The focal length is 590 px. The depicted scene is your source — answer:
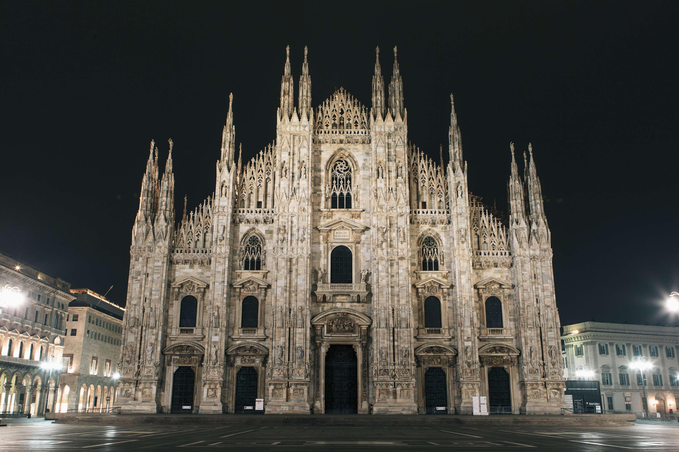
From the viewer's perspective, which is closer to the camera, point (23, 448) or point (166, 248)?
point (23, 448)

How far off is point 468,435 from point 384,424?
13.0m

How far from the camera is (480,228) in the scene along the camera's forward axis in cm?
4781

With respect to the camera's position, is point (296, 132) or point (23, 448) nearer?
point (23, 448)

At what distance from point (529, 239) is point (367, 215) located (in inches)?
515

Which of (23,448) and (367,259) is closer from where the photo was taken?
(23,448)

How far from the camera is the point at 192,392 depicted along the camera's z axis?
4359 centimetres

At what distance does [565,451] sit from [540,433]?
1069cm

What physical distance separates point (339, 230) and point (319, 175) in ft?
17.0

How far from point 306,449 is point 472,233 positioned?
111ft

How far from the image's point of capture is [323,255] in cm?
4659

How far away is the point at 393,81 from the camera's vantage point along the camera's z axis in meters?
50.8

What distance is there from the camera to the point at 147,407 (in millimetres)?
41844

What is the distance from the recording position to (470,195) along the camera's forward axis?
54.8 meters

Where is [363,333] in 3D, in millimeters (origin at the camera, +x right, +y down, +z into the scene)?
(1862, 8209, 44500)

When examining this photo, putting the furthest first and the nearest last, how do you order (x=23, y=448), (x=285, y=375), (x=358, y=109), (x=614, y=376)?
(x=614, y=376) > (x=358, y=109) > (x=285, y=375) > (x=23, y=448)

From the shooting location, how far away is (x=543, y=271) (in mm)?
45781

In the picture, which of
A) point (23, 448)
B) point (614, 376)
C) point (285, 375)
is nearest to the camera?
point (23, 448)

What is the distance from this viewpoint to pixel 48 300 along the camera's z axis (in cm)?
6219

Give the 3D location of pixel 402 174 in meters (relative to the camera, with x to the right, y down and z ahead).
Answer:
(5.14, -4.21, 47.69)

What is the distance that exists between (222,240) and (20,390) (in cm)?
2692

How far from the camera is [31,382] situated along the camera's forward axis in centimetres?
5684

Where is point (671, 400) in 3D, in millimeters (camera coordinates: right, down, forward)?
(43633, 22984, 76875)
